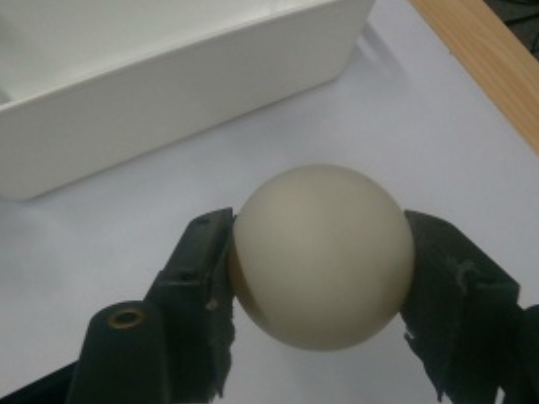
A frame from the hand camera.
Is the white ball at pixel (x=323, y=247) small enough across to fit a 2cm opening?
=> Nope
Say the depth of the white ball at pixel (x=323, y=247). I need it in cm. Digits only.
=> 8.2
